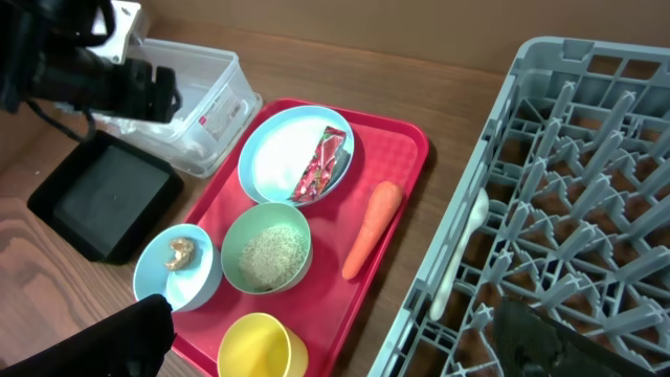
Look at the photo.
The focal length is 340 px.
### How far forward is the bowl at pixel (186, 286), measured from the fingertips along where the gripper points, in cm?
29.1 centimetres

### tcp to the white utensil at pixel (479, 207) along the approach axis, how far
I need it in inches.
10.2 inches

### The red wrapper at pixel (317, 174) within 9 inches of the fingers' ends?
no

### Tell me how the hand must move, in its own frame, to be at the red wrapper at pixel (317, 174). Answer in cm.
2.2 centimetres to the left / 11.1 centimetres down / 37.3 centimetres forward

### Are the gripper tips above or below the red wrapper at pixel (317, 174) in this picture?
below

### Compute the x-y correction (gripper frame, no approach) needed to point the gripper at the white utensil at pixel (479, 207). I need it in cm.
16.2 centimetres to the right / 10.4 centimetres down

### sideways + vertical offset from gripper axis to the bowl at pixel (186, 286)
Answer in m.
0.199 metres to the left / 0.243 metres down

